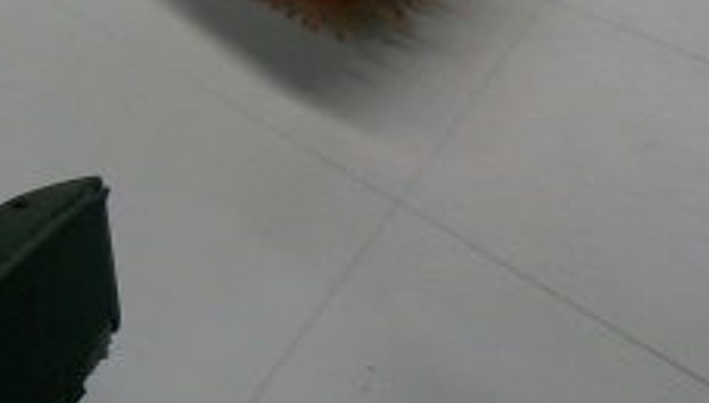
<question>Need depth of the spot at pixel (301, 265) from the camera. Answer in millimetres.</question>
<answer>210</answer>
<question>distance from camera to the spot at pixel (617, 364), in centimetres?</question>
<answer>17.9</answer>
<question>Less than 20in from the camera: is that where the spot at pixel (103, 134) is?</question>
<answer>Yes</answer>
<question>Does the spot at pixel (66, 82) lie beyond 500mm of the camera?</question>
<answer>No</answer>
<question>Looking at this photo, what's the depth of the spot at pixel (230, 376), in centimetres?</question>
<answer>20.1</answer>
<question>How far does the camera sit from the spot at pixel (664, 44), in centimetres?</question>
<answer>21.5</answer>
